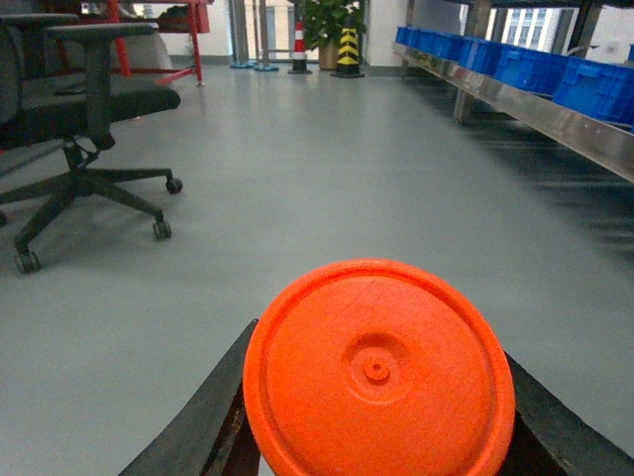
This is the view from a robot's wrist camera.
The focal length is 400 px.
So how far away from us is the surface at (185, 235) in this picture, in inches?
~51.0 inches
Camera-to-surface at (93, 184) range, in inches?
~50.2 inches
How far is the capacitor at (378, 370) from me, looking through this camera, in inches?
~2.6 inches
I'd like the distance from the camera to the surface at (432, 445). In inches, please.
~2.4 inches
